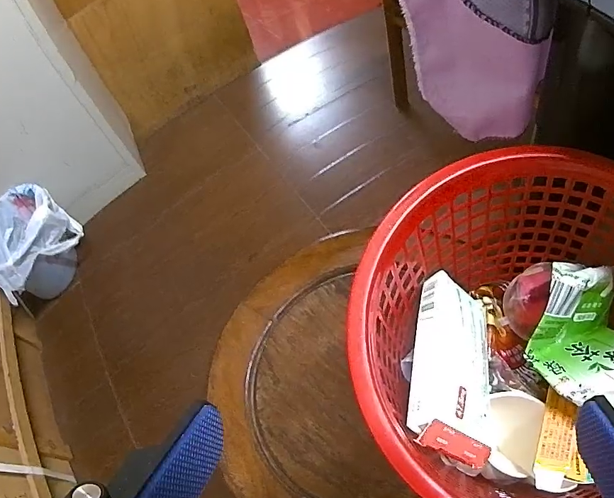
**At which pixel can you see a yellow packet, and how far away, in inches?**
(554, 439), 7.8 inches

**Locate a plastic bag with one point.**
(26, 245)

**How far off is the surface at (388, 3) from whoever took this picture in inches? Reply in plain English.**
Estimated at 32.3 inches.

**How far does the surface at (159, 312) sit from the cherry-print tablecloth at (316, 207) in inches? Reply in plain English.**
I don't see a cherry-print tablecloth.

